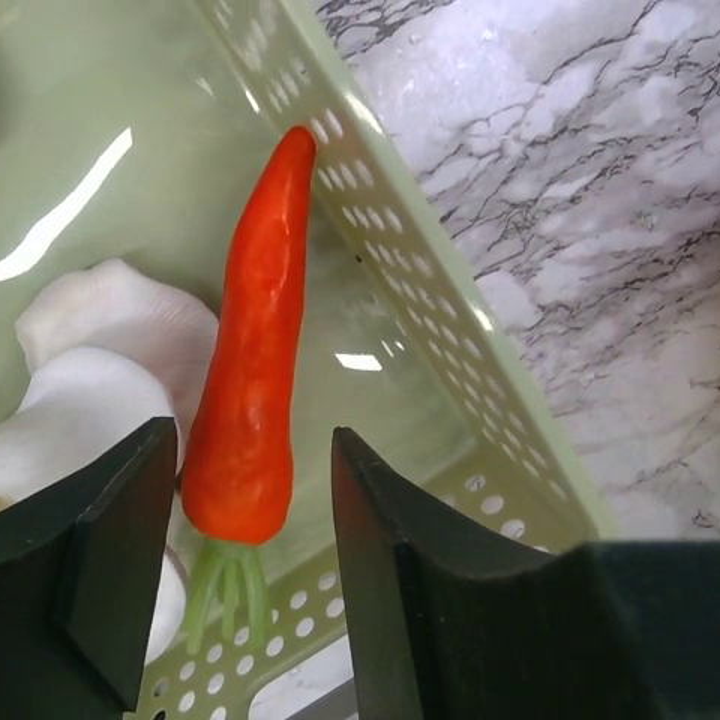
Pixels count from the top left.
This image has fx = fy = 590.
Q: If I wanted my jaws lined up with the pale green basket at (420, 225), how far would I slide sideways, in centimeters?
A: Right: 4.3 cm.
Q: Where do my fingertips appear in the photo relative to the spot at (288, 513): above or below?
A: Above.
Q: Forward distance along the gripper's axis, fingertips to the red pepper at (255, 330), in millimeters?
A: 49 mm.
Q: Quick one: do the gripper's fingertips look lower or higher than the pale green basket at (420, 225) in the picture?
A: Lower.
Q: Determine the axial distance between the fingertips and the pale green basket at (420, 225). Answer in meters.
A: 0.039 m.
